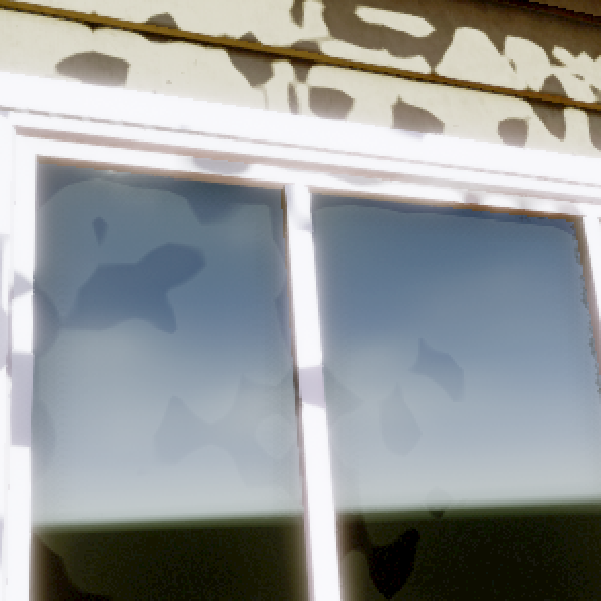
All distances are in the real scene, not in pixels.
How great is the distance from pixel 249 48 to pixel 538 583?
3.98 feet

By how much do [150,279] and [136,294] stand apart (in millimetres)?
40

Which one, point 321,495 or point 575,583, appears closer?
point 321,495

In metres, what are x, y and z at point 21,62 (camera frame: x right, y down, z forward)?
(-0.50, -0.41, 1.17)

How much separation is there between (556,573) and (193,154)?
1.09 meters

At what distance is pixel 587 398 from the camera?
1506 mm

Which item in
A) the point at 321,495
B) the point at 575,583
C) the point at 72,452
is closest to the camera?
the point at 72,452

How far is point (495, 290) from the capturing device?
4.92 ft

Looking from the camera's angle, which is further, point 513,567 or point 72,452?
point 513,567

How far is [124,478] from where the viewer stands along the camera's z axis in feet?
3.45

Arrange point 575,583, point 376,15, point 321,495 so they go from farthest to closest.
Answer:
point 376,15 > point 575,583 > point 321,495

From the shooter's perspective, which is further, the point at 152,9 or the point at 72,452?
the point at 152,9

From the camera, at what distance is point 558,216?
1.62m

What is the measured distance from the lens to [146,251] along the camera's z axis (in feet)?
3.94

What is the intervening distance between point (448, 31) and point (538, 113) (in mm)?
280

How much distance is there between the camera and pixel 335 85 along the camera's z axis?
1.44 metres

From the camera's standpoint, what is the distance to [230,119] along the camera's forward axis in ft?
4.23

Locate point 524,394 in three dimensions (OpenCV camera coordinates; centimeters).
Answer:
(46, 21, 144)

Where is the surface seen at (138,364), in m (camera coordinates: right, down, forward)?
(-0.29, 0.11, 1.13)

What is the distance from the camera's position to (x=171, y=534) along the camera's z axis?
1.05 m

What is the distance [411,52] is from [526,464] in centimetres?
91

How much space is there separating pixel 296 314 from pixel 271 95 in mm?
446

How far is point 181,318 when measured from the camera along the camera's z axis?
46.7 inches
